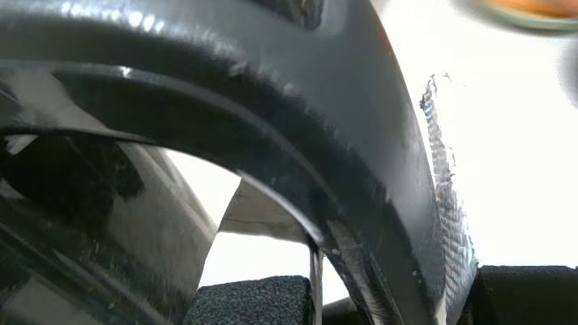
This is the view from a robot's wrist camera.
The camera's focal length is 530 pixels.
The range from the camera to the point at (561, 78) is 48 cm.
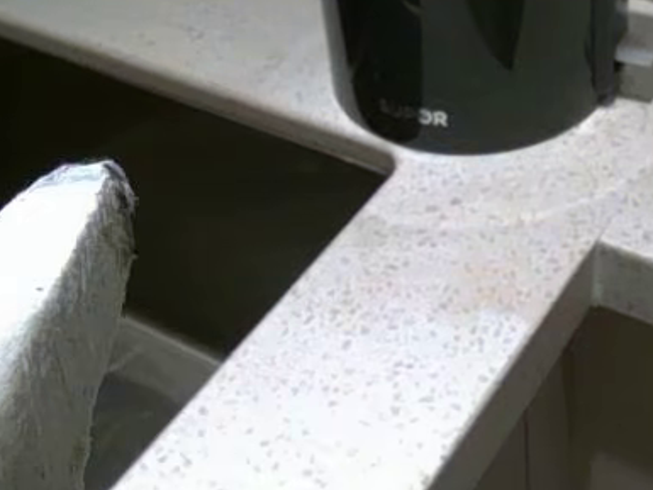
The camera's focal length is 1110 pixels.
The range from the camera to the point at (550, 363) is 44 cm.
